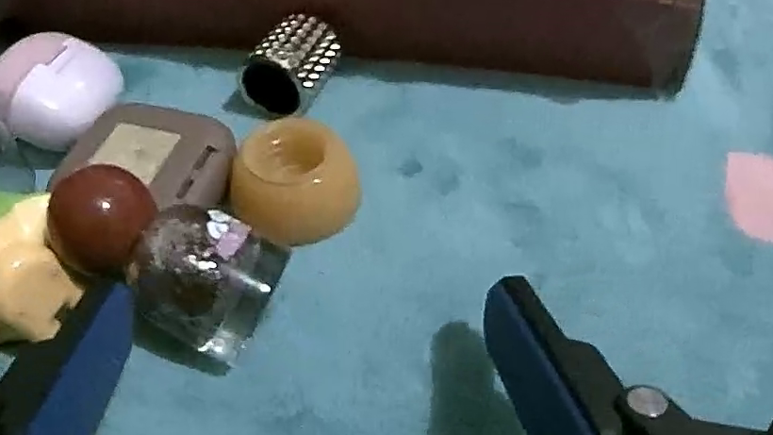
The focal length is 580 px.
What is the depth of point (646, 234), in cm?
14.1
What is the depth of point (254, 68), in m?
0.186
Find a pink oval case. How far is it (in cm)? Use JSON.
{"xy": [55, 90], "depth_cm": 17.3}
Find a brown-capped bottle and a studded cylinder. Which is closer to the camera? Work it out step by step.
Brown-capped bottle: pixel (191, 272), depth: about 11.5 cm
Studded cylinder: pixel (295, 64), depth: about 18.0 cm
Comparison: 11.5 < 18.0
Closer to the camera: brown-capped bottle
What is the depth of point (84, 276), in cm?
12.5
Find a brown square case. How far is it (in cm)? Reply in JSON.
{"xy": [154, 154], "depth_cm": 15.9}
